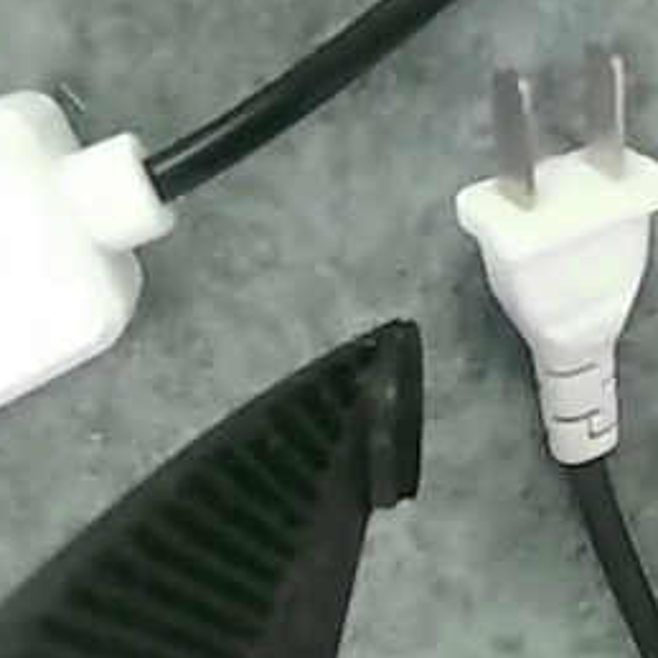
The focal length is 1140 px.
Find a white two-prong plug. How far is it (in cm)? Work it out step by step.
Position in the image: (560, 224)
Edge pixels: (491, 289), (649, 226)
Apparent span = √((649 - 491)² + (289 - 226)²) = 170 px
Physical span ≈ 2.0 cm
Depth = focal length × physical span / apparent span = 1140 × 2.0 / 170 = 13.4 cm
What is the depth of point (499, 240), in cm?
13.4
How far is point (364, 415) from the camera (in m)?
0.12
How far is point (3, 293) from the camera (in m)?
0.12
